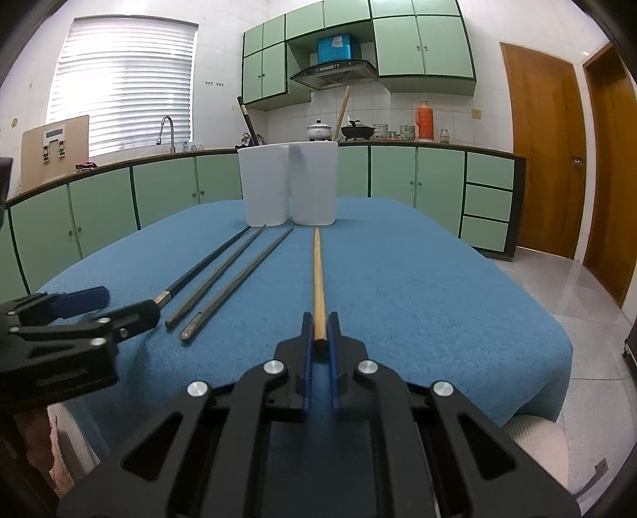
* **point (398, 108) vs point (248, 305) nearer camera:** point (248, 305)
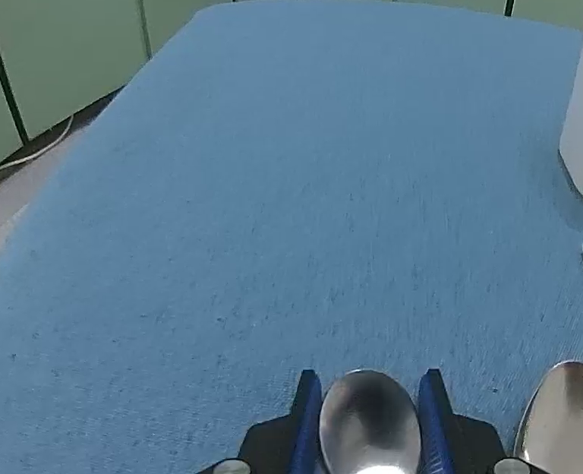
* **point (519, 262) vs point (83, 390) nearer camera:** point (83, 390)
